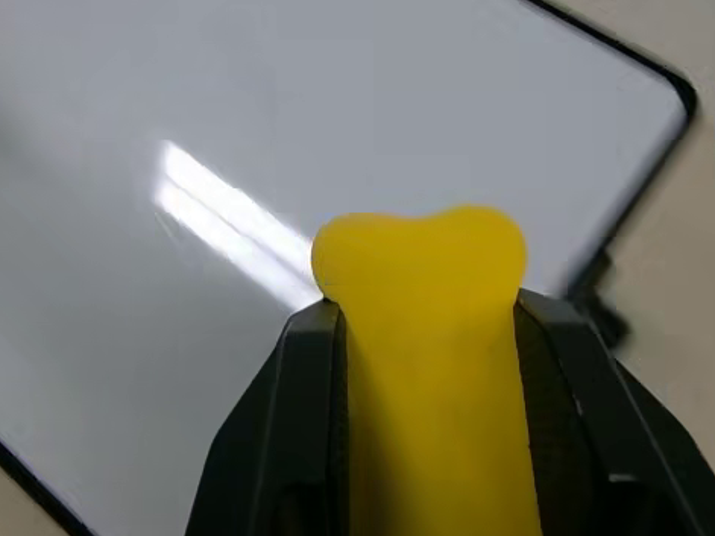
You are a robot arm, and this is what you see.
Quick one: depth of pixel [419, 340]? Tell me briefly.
92 mm.
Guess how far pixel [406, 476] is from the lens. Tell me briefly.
It's 87 mm away.
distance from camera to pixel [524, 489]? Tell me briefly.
Looks like 84 mm.
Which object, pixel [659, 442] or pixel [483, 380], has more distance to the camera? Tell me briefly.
Pixel [483, 380] is the more distant one.
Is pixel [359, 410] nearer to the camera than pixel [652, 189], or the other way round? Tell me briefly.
Pretty sure it's pixel [359, 410].
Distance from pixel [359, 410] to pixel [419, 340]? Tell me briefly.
About 14 mm apart.
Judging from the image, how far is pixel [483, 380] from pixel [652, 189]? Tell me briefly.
I get 121 mm.
